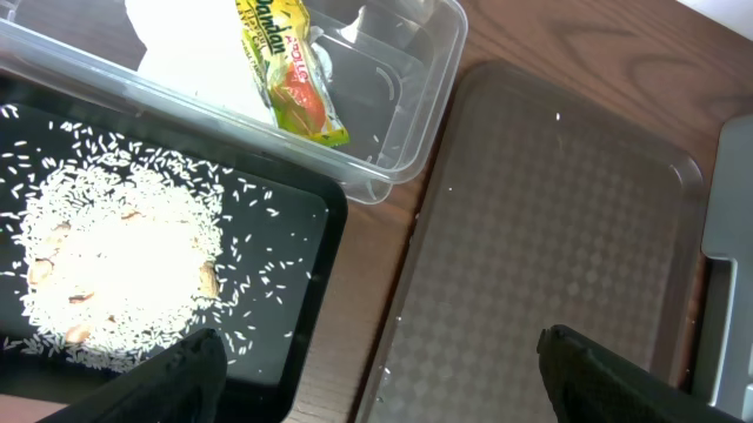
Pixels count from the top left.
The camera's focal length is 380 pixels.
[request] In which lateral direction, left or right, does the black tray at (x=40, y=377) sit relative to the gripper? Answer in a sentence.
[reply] The black tray at (x=40, y=377) is positioned to the gripper's left.
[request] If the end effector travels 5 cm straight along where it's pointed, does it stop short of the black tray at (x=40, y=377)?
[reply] Yep.
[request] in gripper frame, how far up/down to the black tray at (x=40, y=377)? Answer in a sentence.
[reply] The up/down offset of the black tray at (x=40, y=377) from the tool axis, in gripper coordinates, is 14.5 cm down.
